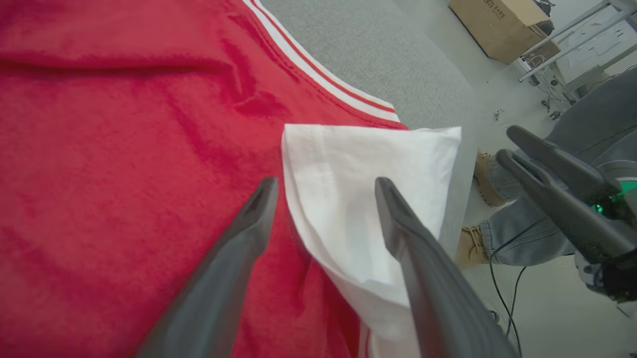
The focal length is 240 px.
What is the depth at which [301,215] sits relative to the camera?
0.376ft

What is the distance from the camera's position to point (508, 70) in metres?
1.708

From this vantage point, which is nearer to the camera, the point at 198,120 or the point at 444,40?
the point at 198,120

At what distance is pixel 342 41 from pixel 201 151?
0.589 feet

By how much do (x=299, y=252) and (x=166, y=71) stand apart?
4.35 inches

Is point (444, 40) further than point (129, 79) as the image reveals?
Yes

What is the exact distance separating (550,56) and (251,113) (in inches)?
103.62

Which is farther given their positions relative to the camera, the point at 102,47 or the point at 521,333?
the point at 521,333

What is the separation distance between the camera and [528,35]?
1540 millimetres

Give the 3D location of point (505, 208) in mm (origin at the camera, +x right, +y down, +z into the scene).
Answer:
(489, 98, 621)

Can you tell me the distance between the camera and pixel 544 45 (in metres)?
1.815

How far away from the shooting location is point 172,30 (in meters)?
0.128

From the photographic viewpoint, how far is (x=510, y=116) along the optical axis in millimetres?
1344

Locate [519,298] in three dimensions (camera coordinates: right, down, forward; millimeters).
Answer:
(679, 429, 786)

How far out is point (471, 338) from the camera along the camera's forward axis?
51 millimetres

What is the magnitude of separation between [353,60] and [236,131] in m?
0.148

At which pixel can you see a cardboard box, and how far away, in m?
[502, 25], 1.518 m

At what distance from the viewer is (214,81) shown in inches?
5.08
